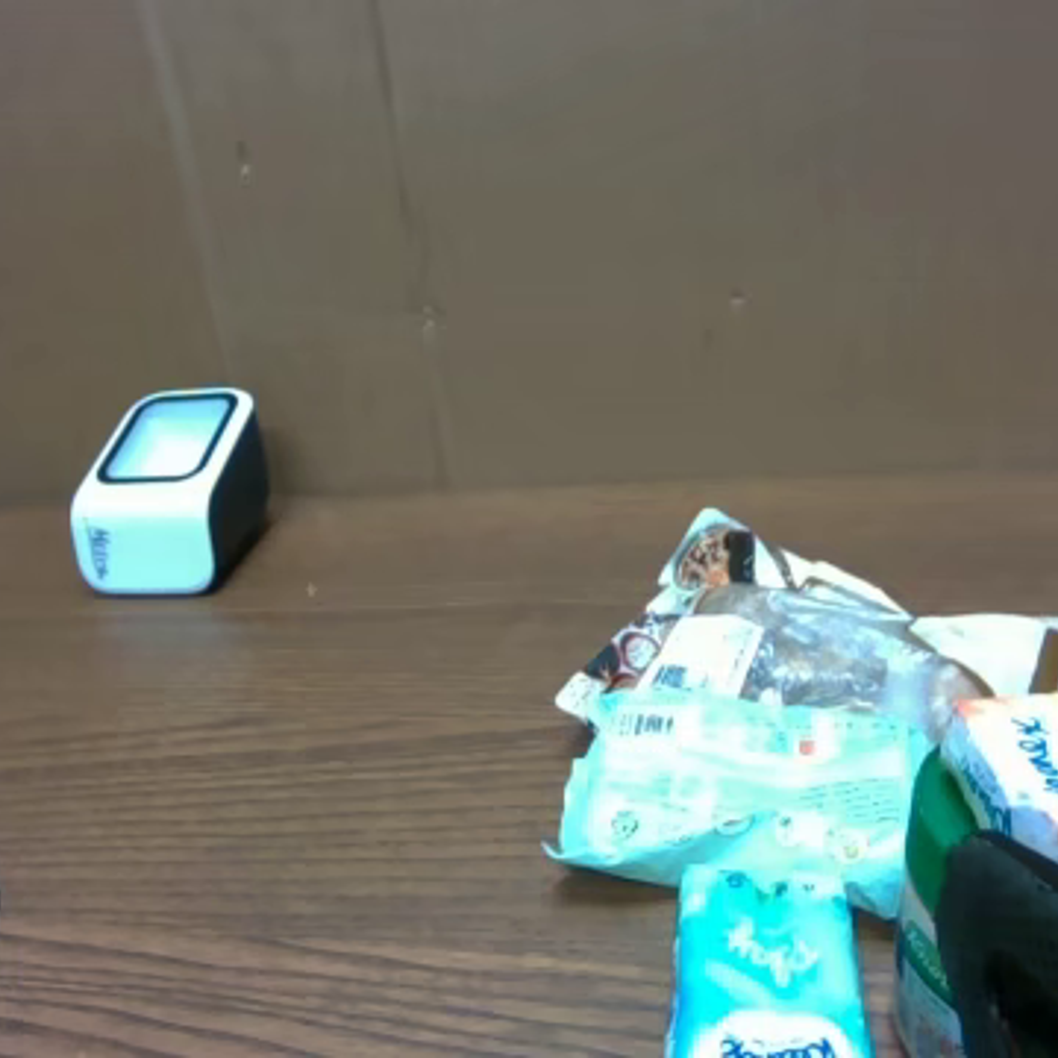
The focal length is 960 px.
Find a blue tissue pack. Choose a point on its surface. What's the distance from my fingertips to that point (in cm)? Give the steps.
Where the fingertips would meet: at (483, 875), depth: about 9.5 cm
Blue tissue pack: at (765, 965), depth: about 26.0 cm
Ahead = object depth - fingertip depth = 26.0 - 9.5 = 16.5 cm
Right of the fingertips: about 7.7 cm
Down from the fingertips: about 8.6 cm
Distance = sqrt(ahead^2 + right^2 + down^2) = sqrt(16.5^2 + 7.7^2 + 8.6^2) = 20.1 cm
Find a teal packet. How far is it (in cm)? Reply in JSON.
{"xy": [745, 771], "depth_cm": 32.3}
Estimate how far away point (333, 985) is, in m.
0.304
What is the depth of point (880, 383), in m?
0.573
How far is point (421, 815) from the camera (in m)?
0.369
